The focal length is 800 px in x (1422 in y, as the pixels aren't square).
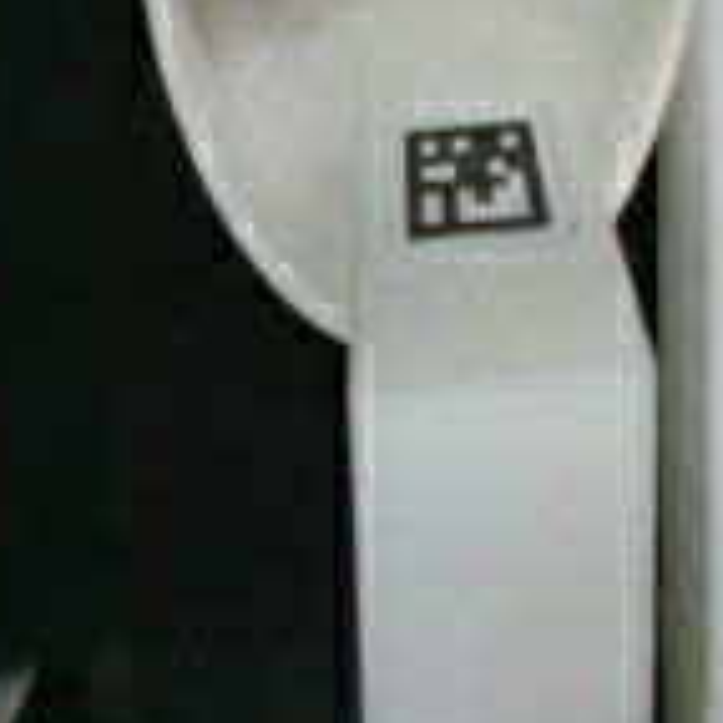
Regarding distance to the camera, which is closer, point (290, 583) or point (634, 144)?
point (634, 144)

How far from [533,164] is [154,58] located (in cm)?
9.4

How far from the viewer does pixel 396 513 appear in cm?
9.2

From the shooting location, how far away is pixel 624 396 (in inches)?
3.44

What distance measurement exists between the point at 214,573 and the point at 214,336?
1.34 inches

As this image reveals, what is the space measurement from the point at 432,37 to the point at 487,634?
8.7 cm

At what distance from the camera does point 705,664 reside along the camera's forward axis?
16.6cm

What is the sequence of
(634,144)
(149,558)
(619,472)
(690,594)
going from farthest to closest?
(149,558) → (690,594) → (634,144) → (619,472)

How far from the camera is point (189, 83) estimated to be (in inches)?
5.78

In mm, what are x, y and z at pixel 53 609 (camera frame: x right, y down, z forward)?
(-73, 33, 200)

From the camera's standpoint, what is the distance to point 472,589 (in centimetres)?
9.4

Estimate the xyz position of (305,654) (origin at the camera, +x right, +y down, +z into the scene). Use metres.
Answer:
(-0.014, 0.041, 0.201)

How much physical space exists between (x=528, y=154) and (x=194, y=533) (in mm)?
109

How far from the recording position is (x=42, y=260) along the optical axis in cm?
18.4

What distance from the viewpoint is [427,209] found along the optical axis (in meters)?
0.112

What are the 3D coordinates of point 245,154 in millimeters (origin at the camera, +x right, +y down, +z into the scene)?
(-23, -24, 162)

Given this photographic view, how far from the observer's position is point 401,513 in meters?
0.092

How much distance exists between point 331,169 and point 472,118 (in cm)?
4.9

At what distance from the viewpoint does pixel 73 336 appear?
187 millimetres

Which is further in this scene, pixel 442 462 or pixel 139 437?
pixel 139 437

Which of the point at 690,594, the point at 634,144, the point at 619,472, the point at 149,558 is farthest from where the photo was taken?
the point at 149,558

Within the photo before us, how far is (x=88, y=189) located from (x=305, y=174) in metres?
0.050
